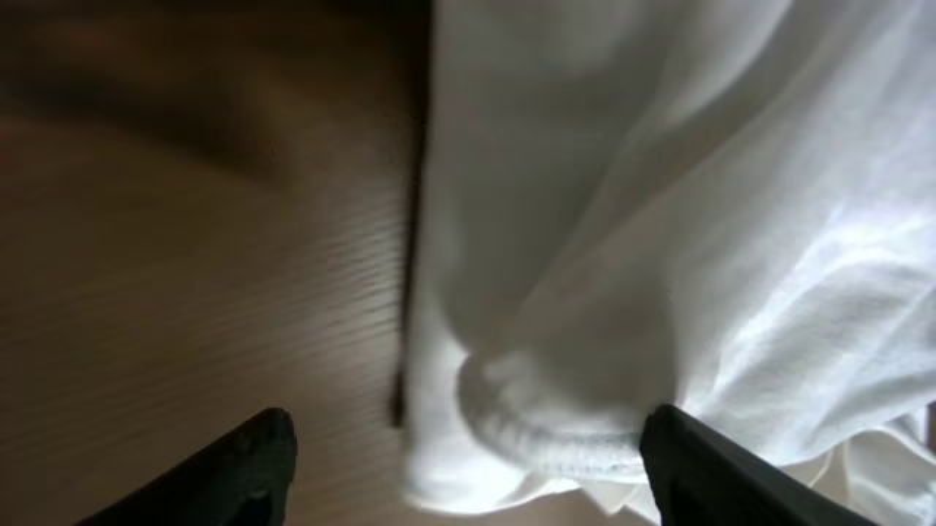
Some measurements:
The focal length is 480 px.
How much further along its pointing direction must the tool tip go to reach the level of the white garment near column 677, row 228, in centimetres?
3cm
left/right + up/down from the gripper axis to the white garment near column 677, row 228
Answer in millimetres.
right 49mm / up 31mm
